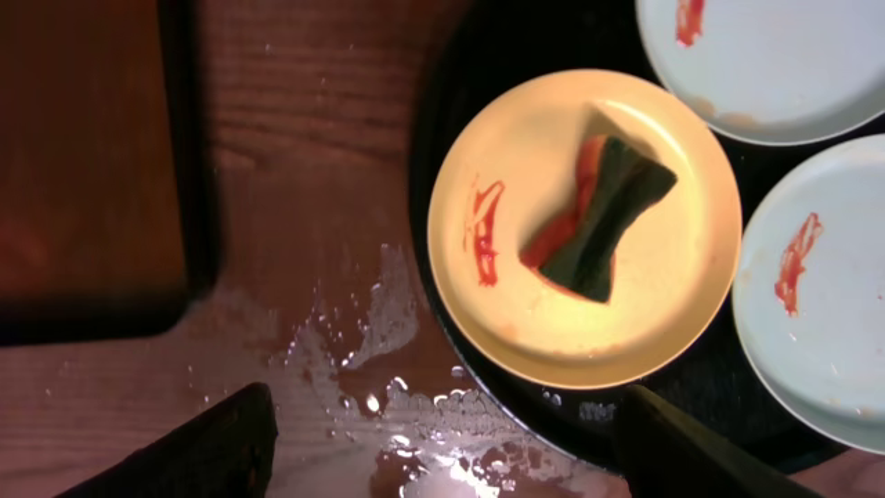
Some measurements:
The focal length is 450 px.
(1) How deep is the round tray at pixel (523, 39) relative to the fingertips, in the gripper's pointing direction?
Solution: Around 22.7 cm.
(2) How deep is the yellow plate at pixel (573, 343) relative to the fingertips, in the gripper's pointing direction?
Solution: Around 15.7 cm.
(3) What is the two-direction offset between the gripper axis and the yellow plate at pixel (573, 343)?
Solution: Right 8.0 cm, down 10.5 cm.
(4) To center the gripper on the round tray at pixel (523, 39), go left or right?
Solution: Right.
